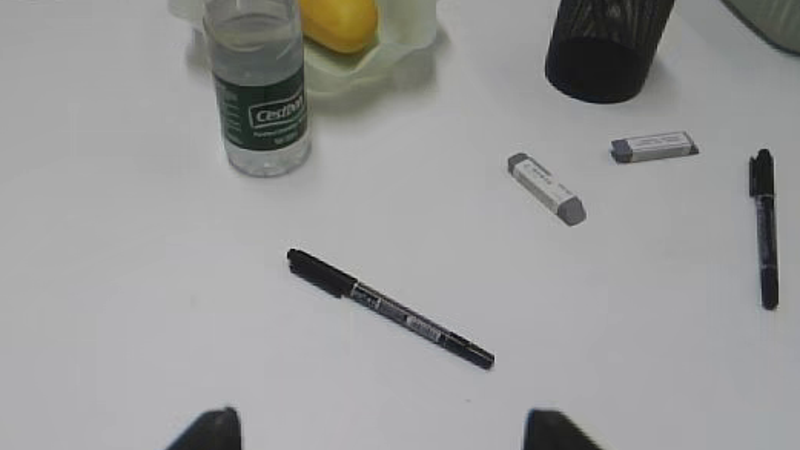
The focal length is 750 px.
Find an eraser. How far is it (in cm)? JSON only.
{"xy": [527, 172], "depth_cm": 51.2}
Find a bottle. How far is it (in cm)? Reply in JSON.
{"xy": [251, 19], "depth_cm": 43.3}
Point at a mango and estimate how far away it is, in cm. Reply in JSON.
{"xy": [340, 16], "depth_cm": 57.1}
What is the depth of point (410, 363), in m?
0.422
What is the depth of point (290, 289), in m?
0.453
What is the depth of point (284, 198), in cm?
50.4
